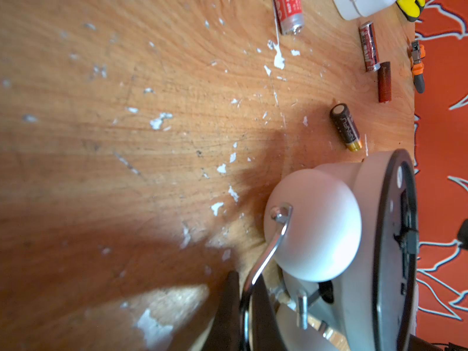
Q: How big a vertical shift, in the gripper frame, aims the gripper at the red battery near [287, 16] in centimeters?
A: 11.1 centimeters up.
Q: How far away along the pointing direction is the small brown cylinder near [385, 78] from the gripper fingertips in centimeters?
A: 22.5 centimeters.
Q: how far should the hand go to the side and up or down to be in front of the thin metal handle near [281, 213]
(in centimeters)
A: 1.4 centimeters right and 3.1 centimeters up.
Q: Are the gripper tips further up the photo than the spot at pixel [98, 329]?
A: Yes.
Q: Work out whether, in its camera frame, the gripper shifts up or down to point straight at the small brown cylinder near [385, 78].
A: Up.
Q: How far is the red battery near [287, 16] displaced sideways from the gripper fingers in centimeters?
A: 2.1 centimeters right.
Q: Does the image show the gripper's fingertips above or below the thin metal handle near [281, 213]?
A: Below.
